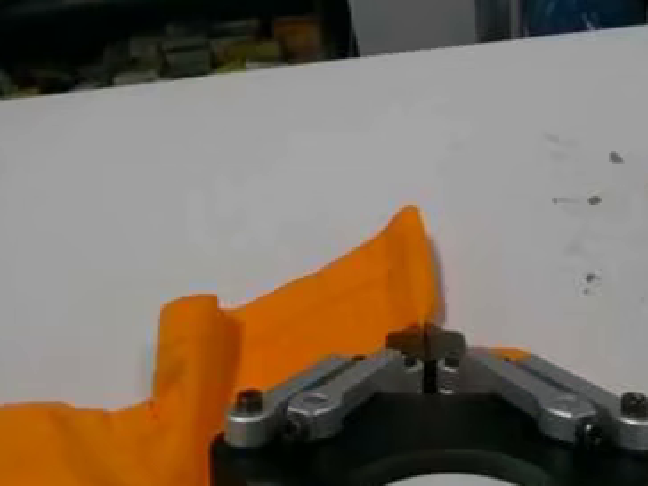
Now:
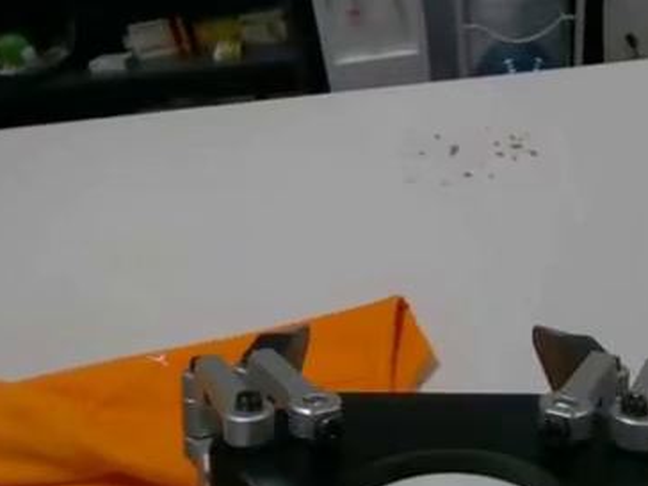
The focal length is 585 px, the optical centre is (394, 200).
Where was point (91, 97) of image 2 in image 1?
[65, 23]
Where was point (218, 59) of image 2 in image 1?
out of view
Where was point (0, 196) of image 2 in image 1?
out of view
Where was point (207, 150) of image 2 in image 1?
[179, 173]
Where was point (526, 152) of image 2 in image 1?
out of view
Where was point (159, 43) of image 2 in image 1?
out of view
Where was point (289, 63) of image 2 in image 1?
out of view
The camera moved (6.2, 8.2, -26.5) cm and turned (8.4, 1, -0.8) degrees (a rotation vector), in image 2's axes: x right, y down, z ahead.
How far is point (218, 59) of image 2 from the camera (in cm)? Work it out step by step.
Match in image 1: out of view, so can't triangulate
Estimated depth ≈ 177.3 cm
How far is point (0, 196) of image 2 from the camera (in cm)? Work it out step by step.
Match in image 1: out of view, so can't triangulate
Estimated depth ≈ 57.1 cm
